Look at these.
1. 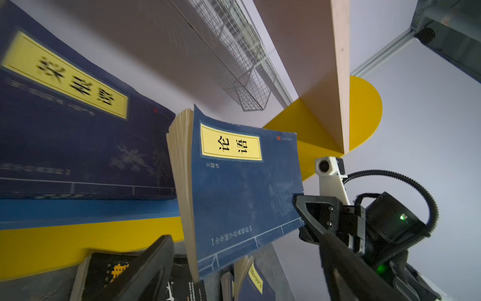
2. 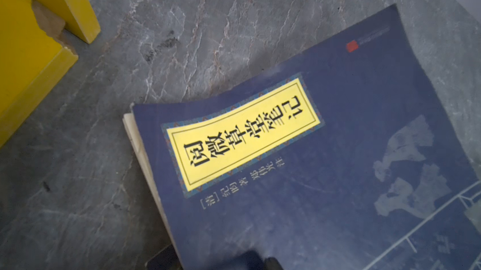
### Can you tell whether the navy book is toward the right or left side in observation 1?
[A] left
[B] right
[A]

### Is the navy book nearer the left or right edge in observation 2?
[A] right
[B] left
[A]

